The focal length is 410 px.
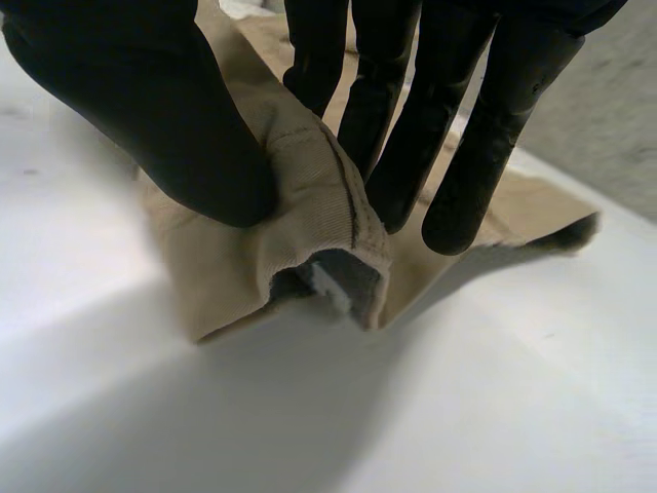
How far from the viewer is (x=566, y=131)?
62.1 cm

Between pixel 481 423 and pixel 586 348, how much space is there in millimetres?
102

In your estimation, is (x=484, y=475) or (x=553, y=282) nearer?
(x=484, y=475)

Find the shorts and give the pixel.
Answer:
[319,205]

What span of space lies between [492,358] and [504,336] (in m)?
0.02

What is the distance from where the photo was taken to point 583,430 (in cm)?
16.0

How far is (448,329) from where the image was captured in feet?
0.59

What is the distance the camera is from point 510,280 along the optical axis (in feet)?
0.79

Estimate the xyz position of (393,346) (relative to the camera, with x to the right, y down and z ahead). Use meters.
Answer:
(0.027, 0.041, 0.161)

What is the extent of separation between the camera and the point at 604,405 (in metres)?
0.18

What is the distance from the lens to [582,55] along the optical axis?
58.6 centimetres

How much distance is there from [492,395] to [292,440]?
84 mm

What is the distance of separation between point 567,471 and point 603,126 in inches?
24.09

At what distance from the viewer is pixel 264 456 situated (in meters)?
0.11

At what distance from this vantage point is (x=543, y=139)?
641 millimetres

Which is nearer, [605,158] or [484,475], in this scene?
[484,475]

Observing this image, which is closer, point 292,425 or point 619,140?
point 292,425

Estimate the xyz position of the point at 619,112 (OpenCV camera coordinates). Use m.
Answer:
(0.425, -0.188, 0.577)
